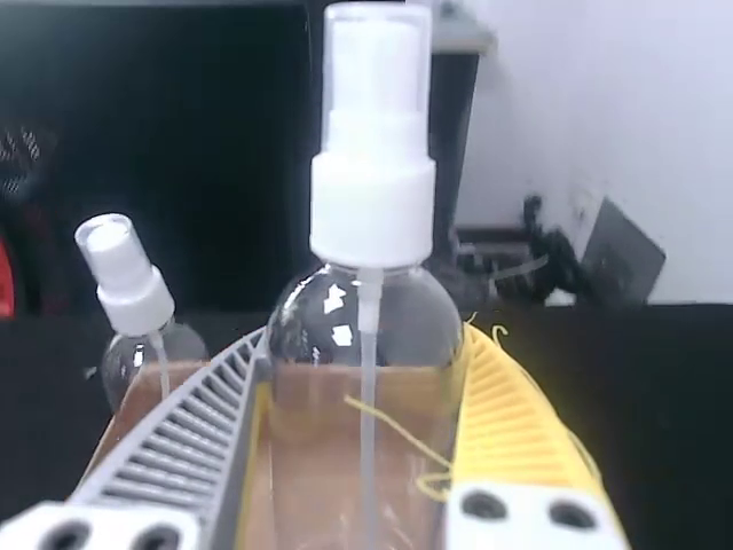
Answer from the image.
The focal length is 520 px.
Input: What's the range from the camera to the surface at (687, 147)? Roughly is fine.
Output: 1079 mm
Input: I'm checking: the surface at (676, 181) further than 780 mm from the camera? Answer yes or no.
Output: yes
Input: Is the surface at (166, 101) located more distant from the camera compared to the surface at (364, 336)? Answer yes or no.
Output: yes
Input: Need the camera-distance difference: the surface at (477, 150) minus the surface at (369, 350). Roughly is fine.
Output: 1731 mm
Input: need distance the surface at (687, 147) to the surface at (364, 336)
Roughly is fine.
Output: 1225 mm
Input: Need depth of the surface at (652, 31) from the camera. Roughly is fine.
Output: 1154 mm
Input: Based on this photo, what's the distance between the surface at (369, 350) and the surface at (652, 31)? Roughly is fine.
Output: 1355 mm
